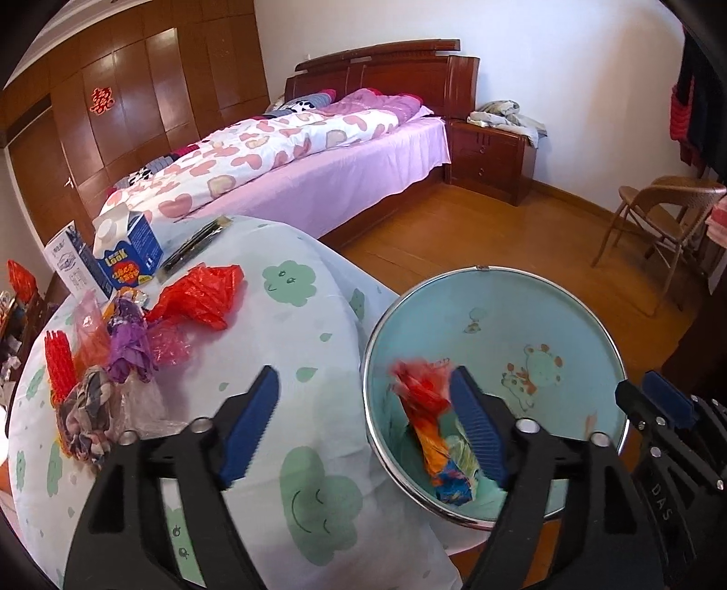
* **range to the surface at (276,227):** 30.8 cm
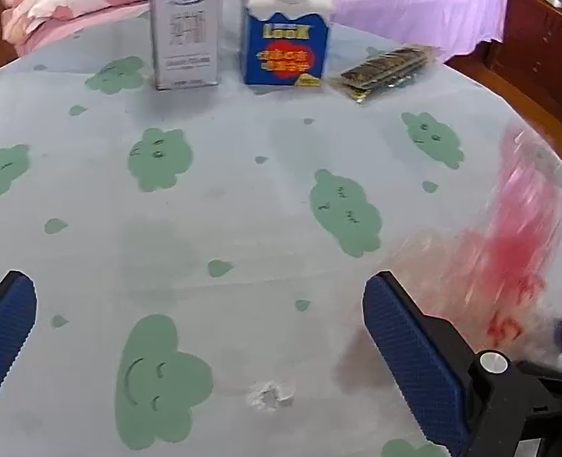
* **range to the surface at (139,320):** 19.8 cm
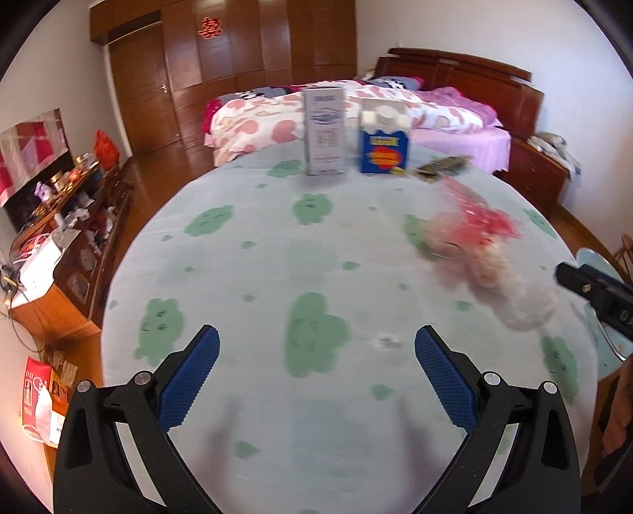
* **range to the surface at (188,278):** 20.3 cm
